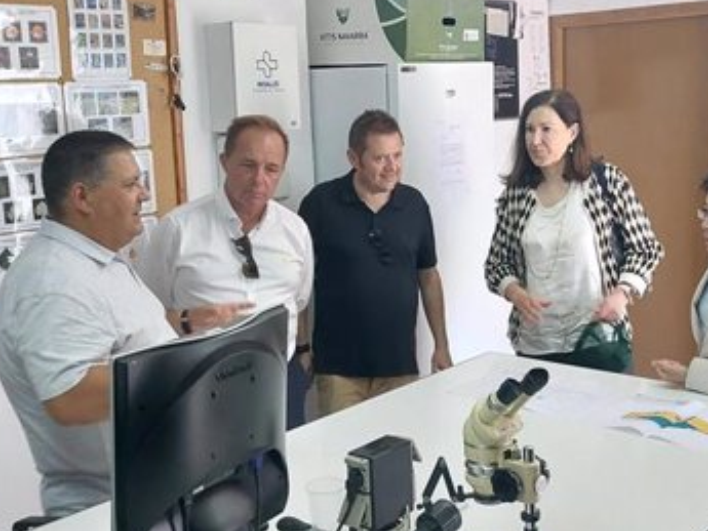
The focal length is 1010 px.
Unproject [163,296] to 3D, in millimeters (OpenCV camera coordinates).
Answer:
(-565, 91, 2996)

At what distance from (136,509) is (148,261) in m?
1.67

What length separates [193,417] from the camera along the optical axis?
1457mm

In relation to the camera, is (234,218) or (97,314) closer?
(97,314)

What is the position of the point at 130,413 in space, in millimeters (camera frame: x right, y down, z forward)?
(-306, 202, 1384)

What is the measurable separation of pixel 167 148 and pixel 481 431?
7.04 ft

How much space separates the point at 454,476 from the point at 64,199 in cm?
100

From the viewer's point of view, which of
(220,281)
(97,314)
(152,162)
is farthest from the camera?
(152,162)

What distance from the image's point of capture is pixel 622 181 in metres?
3.17

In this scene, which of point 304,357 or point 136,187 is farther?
point 304,357

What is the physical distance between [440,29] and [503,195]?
1.03m

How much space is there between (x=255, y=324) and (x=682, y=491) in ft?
3.06

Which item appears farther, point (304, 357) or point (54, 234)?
point (304, 357)

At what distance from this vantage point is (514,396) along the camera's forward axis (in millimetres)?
1639

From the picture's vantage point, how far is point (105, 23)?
3289mm

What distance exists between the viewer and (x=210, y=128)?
3646 millimetres

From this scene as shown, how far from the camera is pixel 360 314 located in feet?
10.8

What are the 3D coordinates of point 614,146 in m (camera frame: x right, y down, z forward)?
(1.21, -0.55, 4.66)

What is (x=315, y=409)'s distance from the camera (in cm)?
384

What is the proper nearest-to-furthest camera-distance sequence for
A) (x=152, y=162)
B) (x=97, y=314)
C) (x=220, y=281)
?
(x=97, y=314) → (x=220, y=281) → (x=152, y=162)

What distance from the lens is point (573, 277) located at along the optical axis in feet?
9.98

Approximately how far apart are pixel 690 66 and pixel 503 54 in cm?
82

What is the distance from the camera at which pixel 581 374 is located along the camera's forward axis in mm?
2761
